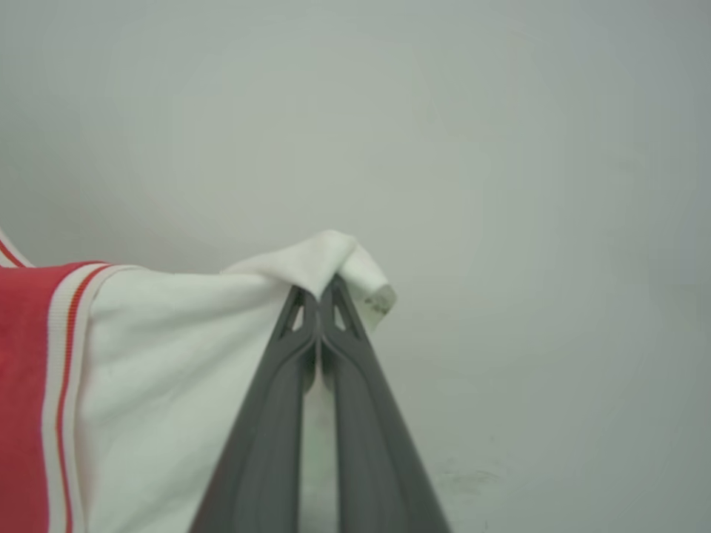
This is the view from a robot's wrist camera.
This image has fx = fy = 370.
Tell me the distance from the camera to pixel x=473, y=116.
Answer: ~0.345 m.
what depth is pixel x=365, y=186 at
Answer: ~0.371 m.
Camera distance of pixel x=526, y=340?
Answer: ~0.432 m.
distance camera pixel x=421, y=329
Answer: ~0.434 m.
Give me the depth of pixel x=444, y=138.
Answer: ~0.352 m.
